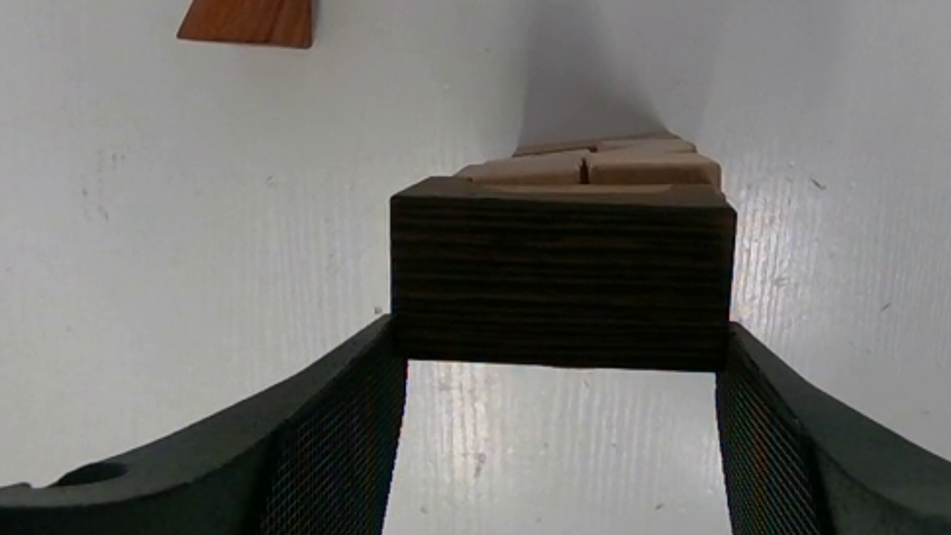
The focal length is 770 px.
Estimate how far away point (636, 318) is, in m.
0.135
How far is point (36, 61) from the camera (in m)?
0.282
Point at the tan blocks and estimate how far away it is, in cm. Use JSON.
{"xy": [599, 167], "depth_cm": 17.1}
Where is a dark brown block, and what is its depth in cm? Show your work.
Pixel: (561, 279)
Opposite edges: (390, 267), (731, 280)
Size in pixels = sqrt((731 - 390)**2 + (280 - 267)**2) = 341 px
Real size ~ 5.9 cm
Depth = focal length * real size / size in pixels = 770 * 5.9 / 341 = 13.3 cm
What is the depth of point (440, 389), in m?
0.311
